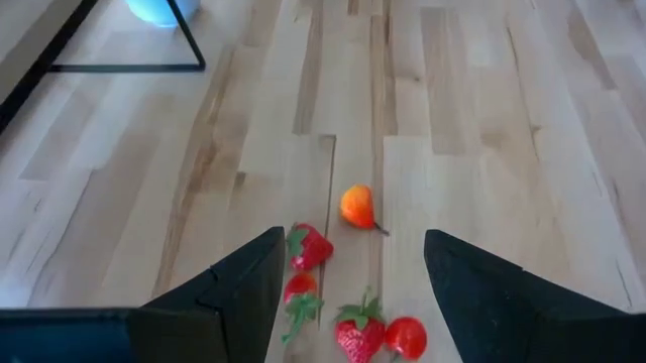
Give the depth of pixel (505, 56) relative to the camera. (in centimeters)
I'd say 34.1 cm.
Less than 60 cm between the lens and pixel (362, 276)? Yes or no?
Yes.
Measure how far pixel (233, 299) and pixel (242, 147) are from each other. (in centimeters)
Somewhere around 25.9 cm.
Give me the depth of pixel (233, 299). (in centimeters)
Looks like 6.4 cm.
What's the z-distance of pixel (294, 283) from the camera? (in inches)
I'd estimate 8.9 in.
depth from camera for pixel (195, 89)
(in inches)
13.9 in, roughly.
